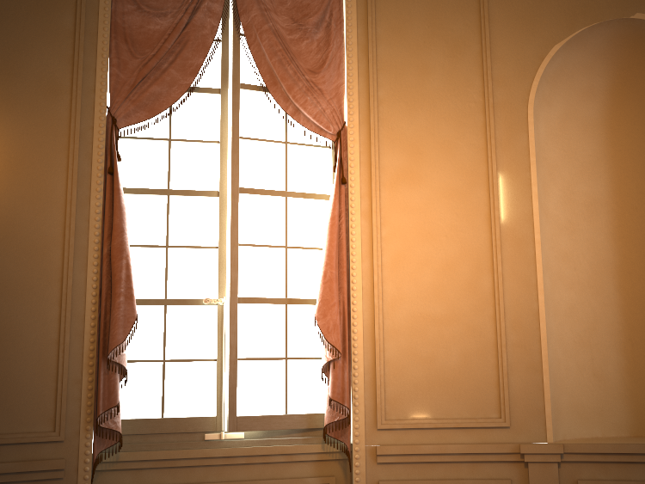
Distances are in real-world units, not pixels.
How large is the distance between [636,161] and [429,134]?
1230mm

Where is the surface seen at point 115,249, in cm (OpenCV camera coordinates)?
(-103, 4, 389)

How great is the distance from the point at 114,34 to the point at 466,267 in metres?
2.29

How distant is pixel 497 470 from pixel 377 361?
841 mm

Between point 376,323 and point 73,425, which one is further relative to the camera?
point 376,323

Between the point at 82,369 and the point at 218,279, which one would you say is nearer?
the point at 82,369

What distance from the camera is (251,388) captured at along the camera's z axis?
417 cm

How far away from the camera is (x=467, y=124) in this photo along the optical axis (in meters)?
4.27

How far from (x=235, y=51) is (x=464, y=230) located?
168 centimetres

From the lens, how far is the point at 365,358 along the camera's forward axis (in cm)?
411

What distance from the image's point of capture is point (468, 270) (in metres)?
4.12

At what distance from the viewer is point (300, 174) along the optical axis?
4.49 m

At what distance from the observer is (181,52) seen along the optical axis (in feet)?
14.1

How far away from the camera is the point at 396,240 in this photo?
166 inches

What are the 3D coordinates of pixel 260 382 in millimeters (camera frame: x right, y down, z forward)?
(-338, 765, 4187)

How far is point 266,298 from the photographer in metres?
4.27

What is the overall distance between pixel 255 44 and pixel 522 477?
2797 millimetres

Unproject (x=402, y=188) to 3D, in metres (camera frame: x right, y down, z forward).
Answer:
(0.45, -0.30, 4.26)

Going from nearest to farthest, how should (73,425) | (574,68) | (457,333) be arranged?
(73,425) → (457,333) → (574,68)

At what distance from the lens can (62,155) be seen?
13.1 feet

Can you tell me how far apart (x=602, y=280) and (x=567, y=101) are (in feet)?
3.51

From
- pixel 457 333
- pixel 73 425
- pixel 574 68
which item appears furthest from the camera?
pixel 574 68
